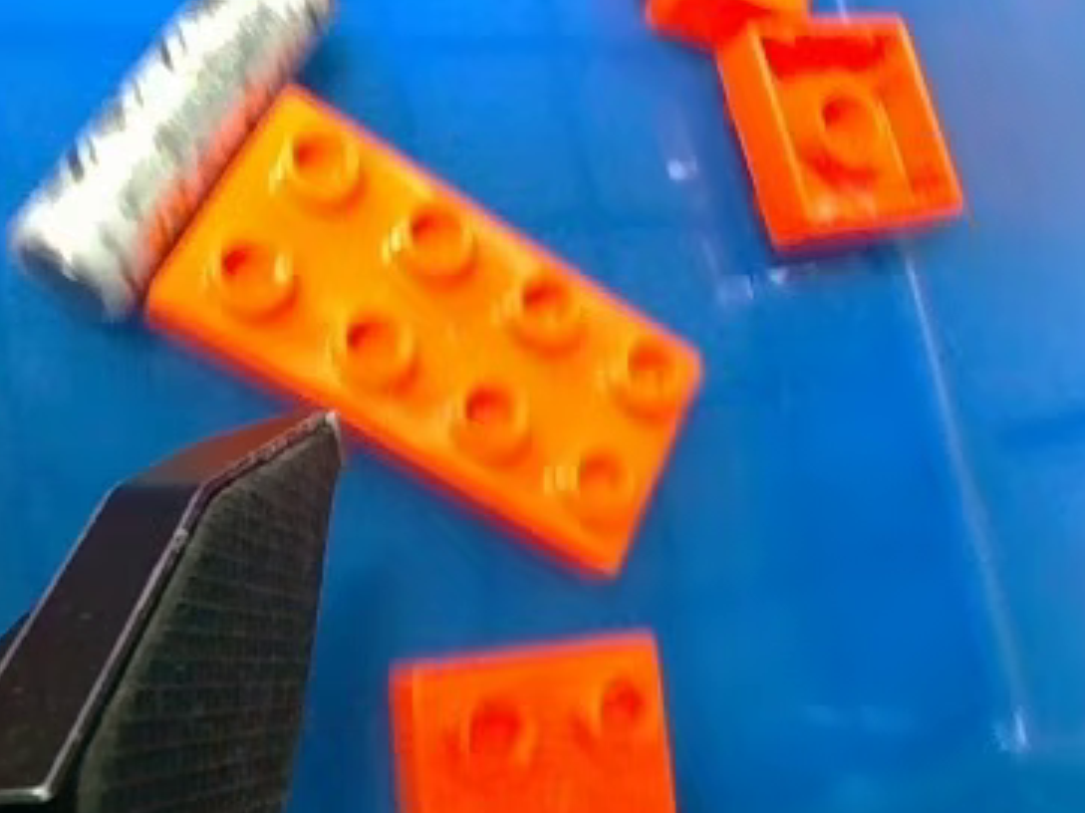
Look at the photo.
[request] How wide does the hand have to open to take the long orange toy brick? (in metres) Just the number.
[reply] 0.030
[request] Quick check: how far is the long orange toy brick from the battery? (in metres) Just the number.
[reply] 0.036
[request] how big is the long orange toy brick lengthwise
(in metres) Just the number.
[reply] 0.063
